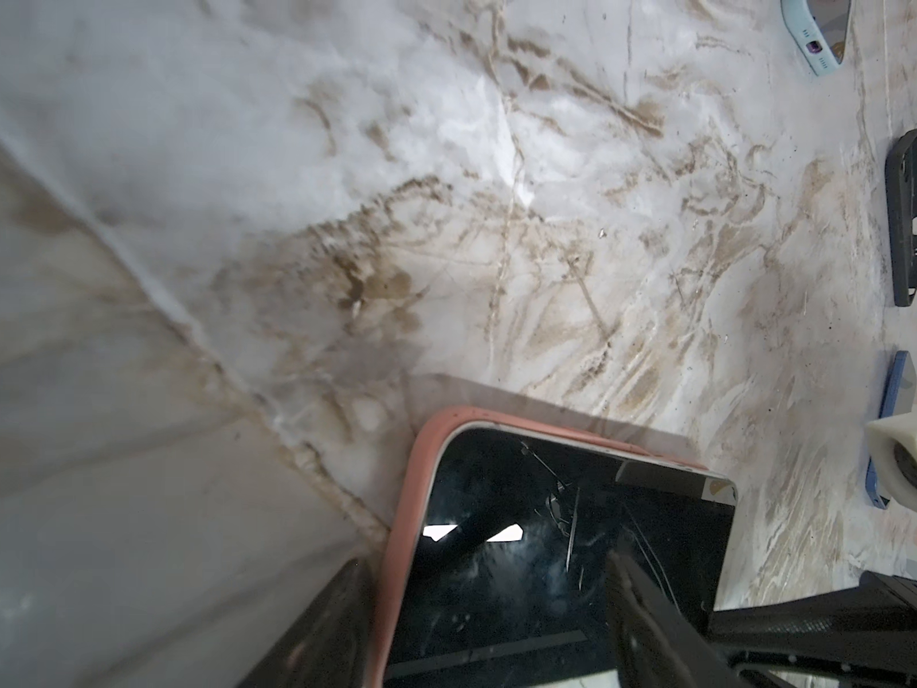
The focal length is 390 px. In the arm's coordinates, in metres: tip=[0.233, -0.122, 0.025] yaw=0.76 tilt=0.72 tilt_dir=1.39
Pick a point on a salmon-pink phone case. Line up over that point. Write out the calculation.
Salmon-pink phone case: at (407, 506)
Going straight down, the gripper lands at: (470, 572)
Gap right in the image ≈ -0.015 m
Gap up in the image ≈ 0.018 m
Image right, in the arm's axes = (cos(yaw), sin(yaw)) = (cos(0.76), sin(0.76)) = (0.725, 0.689)
Image up, in the arm's axes = (-sin(yaw), cos(yaw)) = (-0.689, 0.725)
Move = gap right * image right + gap up * image up = -0.015 * (0.725, 0.689) + 0.018 * (-0.689, 0.725) = (-0.023, 0.003) m
Goal = tip + move = (0.233, -0.122) + (-0.023, 0.003) = (0.210, -0.119) m
Distance to move = sqrt((-0.023)^2 + 0.003^2) = 0.023 m
Already lined up (within 0.02 m)? 0.023 >= 0.02, so no
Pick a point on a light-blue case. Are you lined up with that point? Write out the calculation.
Light-blue case: at (814, 35)
Going straight down, the gripper lands at: (470, 572)
Gap right in the image ≈ 0.231 m
Gap up in the image ≈ 0.212 m
Image right, in the arm's axes = (cos(yaw), sin(yaw)) = (cos(0.76), sin(0.76)) = (0.725, 0.689)
Image up, in the arm's axes = (-sin(yaw), cos(yaw)) = (-0.689, 0.725)
Move = gap right * image right + gap up * image up = 0.231 * (0.725, 0.689) + 0.212 * (-0.689, 0.725) = (0.021, 0.313) m
Goal = tip + move = (0.233, -0.122) + (0.021, 0.313) = (0.254, 0.191) m
Distance to move = sqrt(0.021^2 + 0.313^2) = 0.314 m
Lined up (within 0.02 m)? 0.314 >= 0.02, so no
